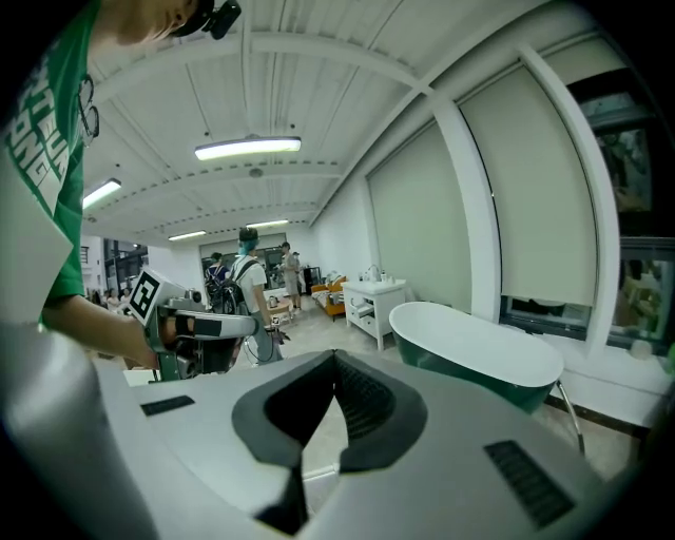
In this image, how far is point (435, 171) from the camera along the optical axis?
4.499ft

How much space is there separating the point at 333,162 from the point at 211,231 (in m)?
3.790

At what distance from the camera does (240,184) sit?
2.483 meters

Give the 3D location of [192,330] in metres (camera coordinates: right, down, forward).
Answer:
(-0.173, 0.067, 0.145)

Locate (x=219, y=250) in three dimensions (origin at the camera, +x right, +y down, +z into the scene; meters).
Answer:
(-3.475, -0.702, 4.067)

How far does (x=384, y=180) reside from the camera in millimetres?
2128

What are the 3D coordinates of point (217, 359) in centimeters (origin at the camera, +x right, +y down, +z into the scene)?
(-17.5, 12.4, 18.4)

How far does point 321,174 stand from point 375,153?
0.982m

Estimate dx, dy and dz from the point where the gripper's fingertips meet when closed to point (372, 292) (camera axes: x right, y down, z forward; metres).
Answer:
(0.394, 0.152, 1.631)

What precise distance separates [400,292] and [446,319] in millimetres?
686

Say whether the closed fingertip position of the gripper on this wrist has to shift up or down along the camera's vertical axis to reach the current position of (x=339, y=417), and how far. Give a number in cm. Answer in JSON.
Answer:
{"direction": "down", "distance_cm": 103.6}

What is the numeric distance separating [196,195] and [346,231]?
312.0 centimetres

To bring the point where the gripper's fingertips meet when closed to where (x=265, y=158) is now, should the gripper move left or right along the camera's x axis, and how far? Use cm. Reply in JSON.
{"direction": "left", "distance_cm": 108.4}

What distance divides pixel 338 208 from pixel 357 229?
93.5 centimetres

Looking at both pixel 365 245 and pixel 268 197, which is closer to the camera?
pixel 365 245

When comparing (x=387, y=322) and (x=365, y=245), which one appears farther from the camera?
(x=365, y=245)

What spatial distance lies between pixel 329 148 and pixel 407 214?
151.4 cm

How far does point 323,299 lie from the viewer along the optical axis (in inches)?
139.30

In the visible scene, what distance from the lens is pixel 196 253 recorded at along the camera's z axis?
12.859ft

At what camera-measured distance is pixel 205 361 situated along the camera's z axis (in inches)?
6.82

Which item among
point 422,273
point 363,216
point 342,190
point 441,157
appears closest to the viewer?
point 441,157

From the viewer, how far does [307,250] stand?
4.887 m

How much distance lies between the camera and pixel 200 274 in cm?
396.7

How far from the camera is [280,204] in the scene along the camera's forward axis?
3.876 m

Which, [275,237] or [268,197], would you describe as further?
[275,237]

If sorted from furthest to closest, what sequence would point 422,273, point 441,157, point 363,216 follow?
point 363,216 → point 422,273 → point 441,157

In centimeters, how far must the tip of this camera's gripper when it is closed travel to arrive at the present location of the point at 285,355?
224.2
